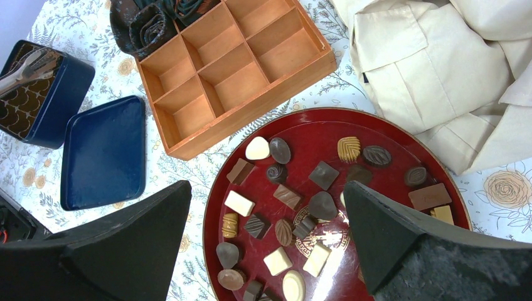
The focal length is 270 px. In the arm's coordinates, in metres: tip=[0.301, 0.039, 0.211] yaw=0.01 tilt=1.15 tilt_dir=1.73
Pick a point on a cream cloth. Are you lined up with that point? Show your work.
Cream cloth: pixel (438, 72)
Going straight down, the gripper lands at: (321, 205)
Error right in the picture ≈ 0.136 m
Error up in the picture ≈ 0.137 m
Picture right, in the arm's axes = (cos(yaw), sin(yaw)) = (cos(0.01), sin(0.01)) = (1.000, 0.010)
Picture up, in the arm's axes = (-sin(yaw), cos(yaw)) = (-0.010, 1.000)
Move = error right × picture right + error up × picture up = 0.136 × (1.000, 0.010) + 0.137 × (-0.010, 1.000) = (0.135, 0.138) m
Goal = tip + move = (0.301, 0.039) + (0.135, 0.138) = (0.436, 0.177) m
Distance to move = √(0.135² + 0.138²) = 0.193 m
Lined up (within 0.02 m)? 0.193 ≥ 0.02, so no
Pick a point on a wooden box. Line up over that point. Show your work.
Wooden box: pixel (248, 56)
Going straight down, the gripper lands at: (321, 205)
Error right in the picture ≈ -0.096 m
Error up in the picture ≈ 0.221 m
Picture right, in the arm's axes = (cos(yaw), sin(yaw)) = (cos(0.01), sin(0.01)) = (1.000, 0.010)
Picture up, in the arm's axes = (-sin(yaw), cos(yaw)) = (-0.010, 1.000)
Move = error right × picture right + error up × picture up = -0.096 × (1.000, 0.010) + 0.221 × (-0.010, 1.000) = (-0.098, 0.220) m
Goal = tip + move = (0.301, 0.039) + (-0.098, 0.220) = (0.203, 0.259) m
Distance to move = √((-0.098)² + 0.220²) = 0.241 m
Lined up before the move (within 0.02 m)? 0.241 ≥ 0.02, so no
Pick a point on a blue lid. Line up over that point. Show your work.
Blue lid: pixel (104, 152)
Going straight down, the gripper lands at: (321, 205)
Error right in the picture ≈ -0.384 m
Error up in the picture ≈ 0.106 m
Picture right, in the arm's axes = (cos(yaw), sin(yaw)) = (cos(0.01), sin(0.01)) = (1.000, 0.010)
Picture up, in the arm's axes = (-sin(yaw), cos(yaw)) = (-0.010, 1.000)
Move = error right × picture right + error up × picture up = -0.384 × (1.000, 0.010) + 0.106 × (-0.010, 1.000) = (-0.385, 0.102) m
Goal = tip + move = (0.301, 0.039) + (-0.385, 0.102) = (-0.084, 0.141) m
Distance to move = √((-0.385)² + 0.102²) = 0.398 m
Lined up before the move (within 0.02 m)? 0.398 ≥ 0.02, so no
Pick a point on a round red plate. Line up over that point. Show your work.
Round red plate: pixel (311, 128)
Going straight down, the gripper lands at: (321, 205)
Error right in the picture ≈ -0.010 m
Error up in the picture ≈ 0.101 m
Picture right, in the arm's axes = (cos(yaw), sin(yaw)) = (cos(0.01), sin(0.01)) = (1.000, 0.010)
Picture up, in the arm's axes = (-sin(yaw), cos(yaw)) = (-0.010, 1.000)
Move = error right × picture right + error up × picture up = -0.010 × (1.000, 0.010) + 0.101 × (-0.010, 1.000) = (-0.011, 0.101) m
Goal = tip + move = (0.301, 0.039) + (-0.011, 0.101) = (0.290, 0.140) m
Distance to move = √((-0.011)² + 0.101²) = 0.102 m
Lined up before the move (within 0.02 m)? 0.102 ≥ 0.02, so no
